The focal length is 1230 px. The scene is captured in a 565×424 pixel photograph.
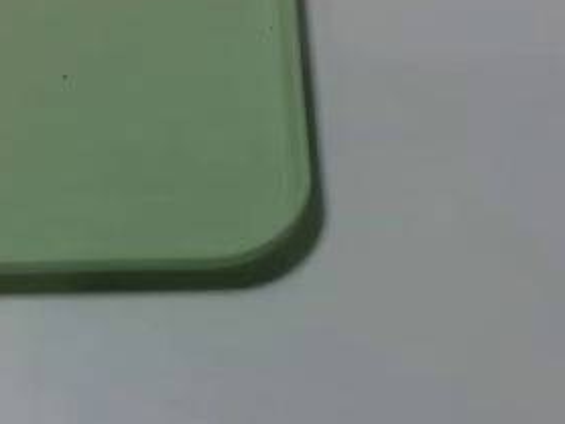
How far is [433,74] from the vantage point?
453 millimetres

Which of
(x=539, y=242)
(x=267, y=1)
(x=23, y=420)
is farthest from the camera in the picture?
(x=267, y=1)

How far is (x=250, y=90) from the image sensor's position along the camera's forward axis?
1.446 ft

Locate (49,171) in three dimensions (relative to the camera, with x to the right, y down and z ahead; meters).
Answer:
(-0.079, -0.014, 0.417)

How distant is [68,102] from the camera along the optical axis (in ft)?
1.424

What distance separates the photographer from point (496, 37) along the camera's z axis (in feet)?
1.525

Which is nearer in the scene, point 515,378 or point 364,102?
point 515,378

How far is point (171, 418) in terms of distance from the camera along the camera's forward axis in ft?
1.220

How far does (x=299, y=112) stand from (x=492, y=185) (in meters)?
0.070

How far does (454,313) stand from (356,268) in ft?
0.113

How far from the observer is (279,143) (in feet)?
1.406

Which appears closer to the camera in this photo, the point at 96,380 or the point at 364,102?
the point at 96,380

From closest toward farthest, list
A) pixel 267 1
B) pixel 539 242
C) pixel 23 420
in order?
1. pixel 23 420
2. pixel 539 242
3. pixel 267 1

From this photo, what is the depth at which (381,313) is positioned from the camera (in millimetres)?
397

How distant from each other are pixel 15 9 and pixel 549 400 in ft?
0.775

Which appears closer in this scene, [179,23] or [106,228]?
[106,228]

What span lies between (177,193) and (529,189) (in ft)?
0.391

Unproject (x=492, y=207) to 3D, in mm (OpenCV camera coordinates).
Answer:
(70, -1, 422)

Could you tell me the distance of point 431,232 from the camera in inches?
16.35

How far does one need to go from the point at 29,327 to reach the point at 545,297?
16.5 centimetres

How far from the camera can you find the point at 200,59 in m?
0.448

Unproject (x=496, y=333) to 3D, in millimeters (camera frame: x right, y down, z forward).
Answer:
(68, 39, 395)

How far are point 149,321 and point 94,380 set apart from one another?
0.087ft
